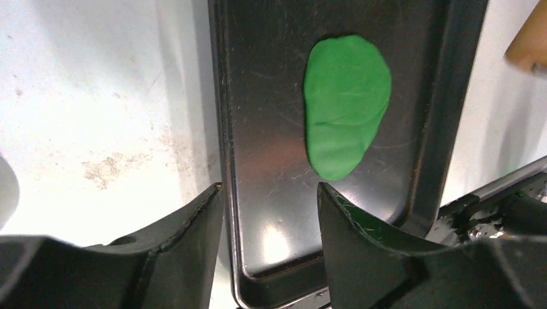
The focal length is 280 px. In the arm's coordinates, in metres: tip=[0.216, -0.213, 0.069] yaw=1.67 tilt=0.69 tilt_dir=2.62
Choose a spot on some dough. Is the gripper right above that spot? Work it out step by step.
Dough: pixel (348, 75)
Where the gripper would land: (234, 152)
Offset right in the image ≈ 0.098 m
Offset up in the image ≈ 0.053 m
Image right, in the arm's axes = (cos(yaw), sin(yaw)) = (cos(1.67), sin(1.67)) = (-0.099, 0.995)
Image up, in the arm's axes = (-sin(yaw), cos(yaw)) = (-0.995, -0.099)
Move = offset right × image right + offset up × image up = 0.098 × (-0.099, 0.995) + 0.053 × (-0.995, -0.099) = (-0.062, 0.092) m
New position = tip + move = (0.216, -0.213) + (-0.062, 0.092) = (0.154, -0.121) m
Distance to move = √((-0.062)² + 0.092²) = 0.111 m
Lined up (within 0.02 m)? 0.111 ≥ 0.02, so no
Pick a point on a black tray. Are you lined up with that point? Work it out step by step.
Black tray: pixel (422, 32)
Where the gripper would land: (234, 152)
Offset right in the image ≈ 0.181 m
Offset up in the image ≈ 0.089 m
Image right, in the arm's axes = (cos(yaw), sin(yaw)) = (cos(1.67), sin(1.67)) = (-0.099, 0.995)
Image up, in the arm's axes = (-sin(yaw), cos(yaw)) = (-0.995, -0.099)
Move = offset right × image right + offset up × image up = 0.181 × (-0.099, 0.995) + 0.089 × (-0.995, -0.099) = (-0.106, 0.171) m
New position = tip + move = (0.216, -0.213) + (-0.106, 0.171) = (0.110, -0.042) m
Distance to move = √((-0.106)² + 0.171²) = 0.201 m
Lined up (within 0.02 m)? 0.201 ≥ 0.02, so no
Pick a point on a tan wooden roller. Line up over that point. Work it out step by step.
Tan wooden roller: pixel (527, 51)
Where the gripper would land: (234, 152)
Offset right in the image ≈ 0.174 m
Offset up in the image ≈ 0.070 m
Image right, in the arm's axes = (cos(yaw), sin(yaw)) = (cos(1.67), sin(1.67)) = (-0.099, 0.995)
Image up, in the arm's axes = (-sin(yaw), cos(yaw)) = (-0.995, -0.099)
Move = offset right × image right + offset up × image up = 0.174 × (-0.099, 0.995) + 0.070 × (-0.995, -0.099) = (-0.087, 0.166) m
New position = tip + move = (0.216, -0.213) + (-0.087, 0.166) = (0.129, -0.047) m
Distance to move = √((-0.087)² + 0.166²) = 0.187 m
Lined up before moving (within 0.02 m)? 0.187 ≥ 0.02, so no
